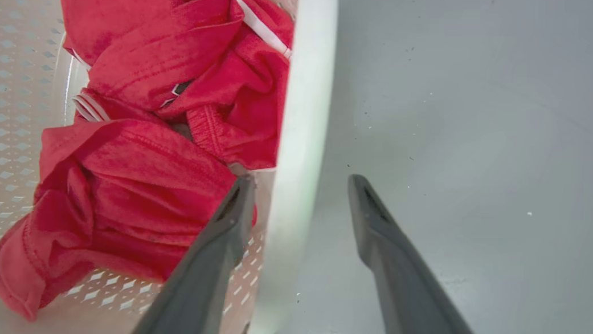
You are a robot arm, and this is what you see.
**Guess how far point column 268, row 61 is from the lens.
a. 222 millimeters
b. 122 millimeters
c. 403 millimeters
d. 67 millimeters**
a.

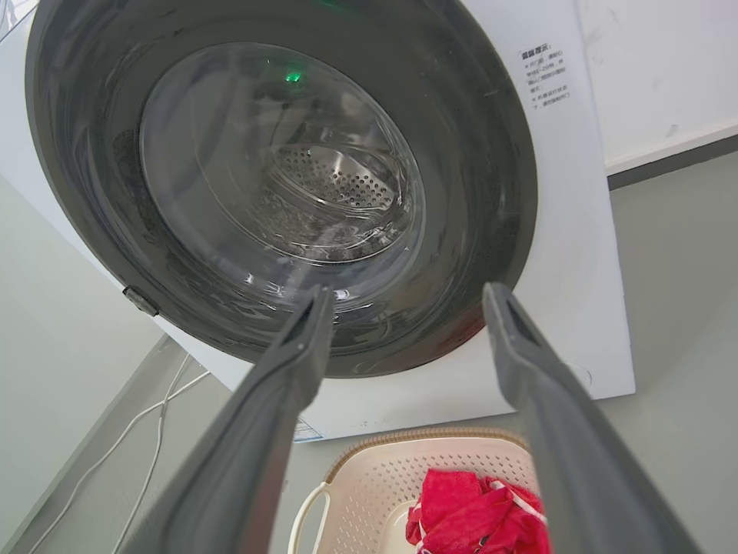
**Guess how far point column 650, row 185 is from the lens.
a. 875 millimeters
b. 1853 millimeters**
a.

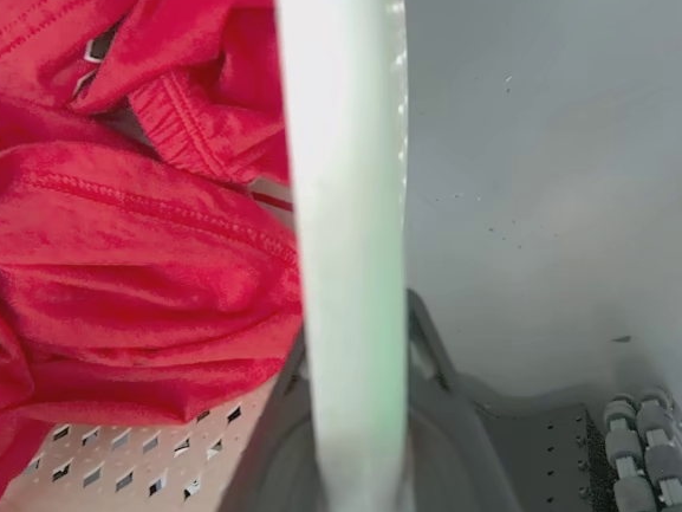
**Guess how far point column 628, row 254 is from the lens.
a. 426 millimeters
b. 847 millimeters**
a.

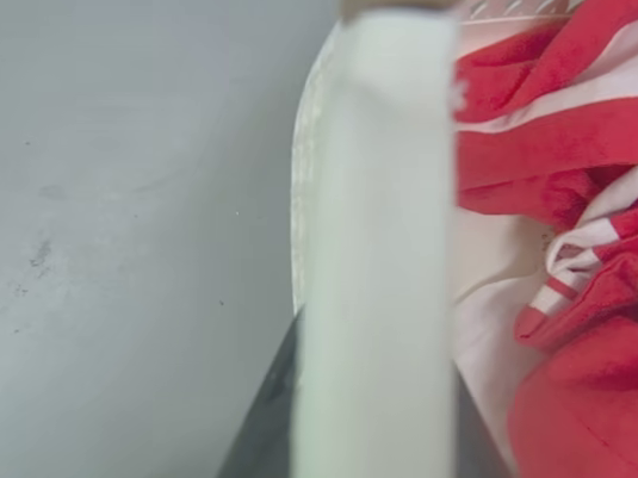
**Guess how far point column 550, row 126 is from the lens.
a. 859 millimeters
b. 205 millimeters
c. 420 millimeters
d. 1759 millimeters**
b.

